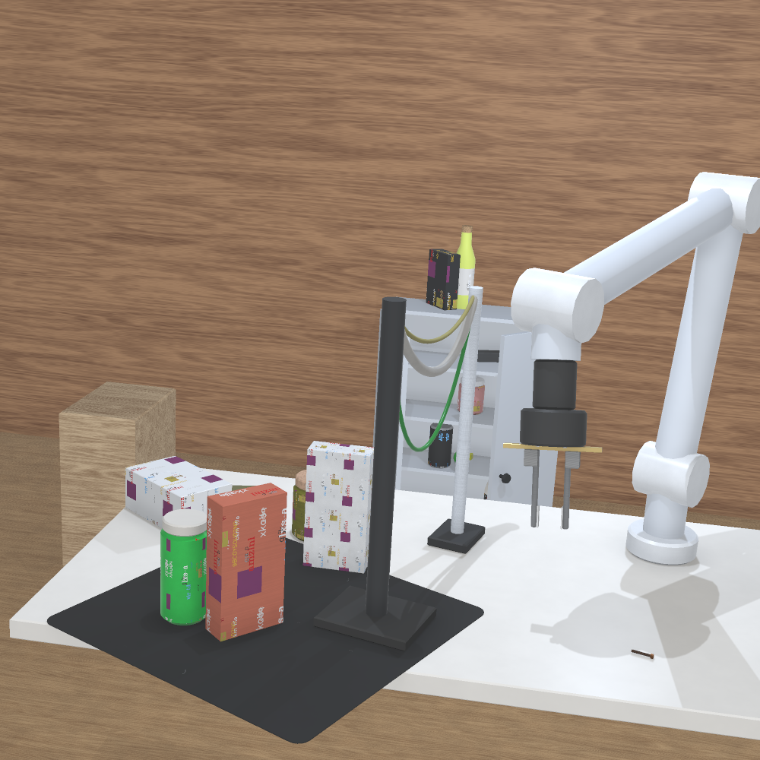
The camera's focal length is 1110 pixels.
| pixel 478,444 camera range | 3.32 m |
| estimated 3D distance, the box at 337,506 to the jar at 183,567 | 0.27 m |
| the jar at 183,567 depth estimate | 1.39 m |
| the box at 337,506 range from camera | 1.57 m |
| sensor-to-pixel 164,520 distance | 1.39 m |
